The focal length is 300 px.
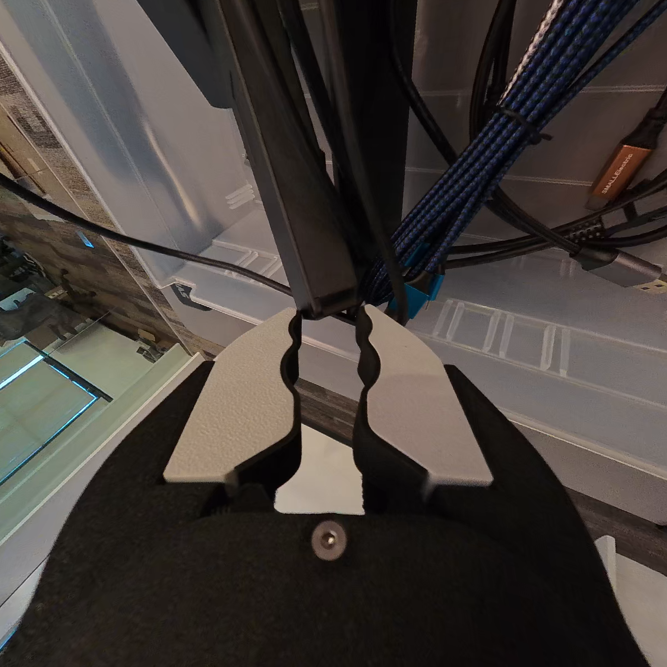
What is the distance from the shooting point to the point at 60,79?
13.5 cm

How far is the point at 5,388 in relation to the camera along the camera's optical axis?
3.90 meters

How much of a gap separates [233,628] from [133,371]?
4.34 meters

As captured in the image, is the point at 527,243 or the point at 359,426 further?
the point at 527,243

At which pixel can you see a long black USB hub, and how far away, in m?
(308, 243), 0.113 m

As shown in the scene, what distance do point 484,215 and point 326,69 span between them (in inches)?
4.69

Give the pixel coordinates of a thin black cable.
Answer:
(130, 239)

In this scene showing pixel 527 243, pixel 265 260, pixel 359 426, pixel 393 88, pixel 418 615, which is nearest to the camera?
pixel 418 615

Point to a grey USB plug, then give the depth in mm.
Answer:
(625, 272), 133 mm

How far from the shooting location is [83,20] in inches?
5.26

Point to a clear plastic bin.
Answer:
(517,344)

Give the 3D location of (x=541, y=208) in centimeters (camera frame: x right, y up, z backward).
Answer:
(10.6, 6.4, -15.3)

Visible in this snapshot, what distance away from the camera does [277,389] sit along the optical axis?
0.08 meters

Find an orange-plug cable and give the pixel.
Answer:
(618, 173)

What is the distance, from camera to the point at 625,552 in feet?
5.54

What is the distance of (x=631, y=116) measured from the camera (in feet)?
0.38

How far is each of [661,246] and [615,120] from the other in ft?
0.20

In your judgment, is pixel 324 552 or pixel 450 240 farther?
pixel 450 240

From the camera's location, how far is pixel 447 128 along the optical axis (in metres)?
0.15

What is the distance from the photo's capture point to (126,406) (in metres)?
2.93

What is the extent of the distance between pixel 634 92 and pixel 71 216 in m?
0.27

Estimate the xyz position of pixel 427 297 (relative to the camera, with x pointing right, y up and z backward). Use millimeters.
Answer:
(43, 17, -138)
